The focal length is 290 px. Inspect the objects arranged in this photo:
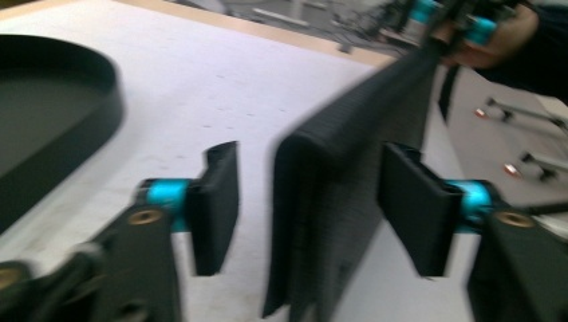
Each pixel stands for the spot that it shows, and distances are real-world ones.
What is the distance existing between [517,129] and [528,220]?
2.334 meters

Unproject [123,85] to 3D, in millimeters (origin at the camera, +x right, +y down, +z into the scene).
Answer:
(-149, -70, 268)

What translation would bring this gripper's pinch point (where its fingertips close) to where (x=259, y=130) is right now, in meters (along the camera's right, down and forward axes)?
(-0.031, -0.033, 0.136)

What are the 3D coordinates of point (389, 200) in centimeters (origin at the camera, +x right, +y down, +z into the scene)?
(3.4, 1.3, 9.4)

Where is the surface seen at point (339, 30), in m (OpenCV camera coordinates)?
(0.479, -1.132, 2.512)

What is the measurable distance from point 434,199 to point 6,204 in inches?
7.63

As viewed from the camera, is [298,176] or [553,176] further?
[553,176]

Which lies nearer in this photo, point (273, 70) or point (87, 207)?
point (87, 207)

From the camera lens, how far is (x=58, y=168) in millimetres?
172

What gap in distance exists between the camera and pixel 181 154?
21.3 centimetres

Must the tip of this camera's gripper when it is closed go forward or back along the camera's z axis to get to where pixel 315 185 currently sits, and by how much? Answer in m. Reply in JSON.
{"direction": "back", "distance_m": 0.039}

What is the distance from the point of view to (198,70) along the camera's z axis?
0.311m

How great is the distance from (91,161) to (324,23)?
2.726 m

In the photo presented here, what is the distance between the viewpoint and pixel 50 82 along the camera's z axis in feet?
0.830

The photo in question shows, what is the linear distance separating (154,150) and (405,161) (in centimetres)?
18.1

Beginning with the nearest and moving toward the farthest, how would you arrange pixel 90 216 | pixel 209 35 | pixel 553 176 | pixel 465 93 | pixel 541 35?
pixel 90 216
pixel 541 35
pixel 209 35
pixel 553 176
pixel 465 93

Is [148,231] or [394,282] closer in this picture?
[148,231]

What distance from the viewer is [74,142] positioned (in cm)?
17.9

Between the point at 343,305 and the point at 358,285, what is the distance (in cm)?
1.5

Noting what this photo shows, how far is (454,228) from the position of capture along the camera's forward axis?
72mm

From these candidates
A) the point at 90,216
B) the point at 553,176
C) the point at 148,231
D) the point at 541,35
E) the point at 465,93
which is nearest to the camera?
the point at 148,231

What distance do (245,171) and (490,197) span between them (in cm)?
16.1

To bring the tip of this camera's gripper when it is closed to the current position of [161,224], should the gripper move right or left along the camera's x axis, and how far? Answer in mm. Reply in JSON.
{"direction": "left", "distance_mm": 38}

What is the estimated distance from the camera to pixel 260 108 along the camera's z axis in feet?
0.905

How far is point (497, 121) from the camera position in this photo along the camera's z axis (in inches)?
75.23

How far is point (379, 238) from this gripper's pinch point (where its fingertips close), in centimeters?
9.9

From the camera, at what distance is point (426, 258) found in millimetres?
76
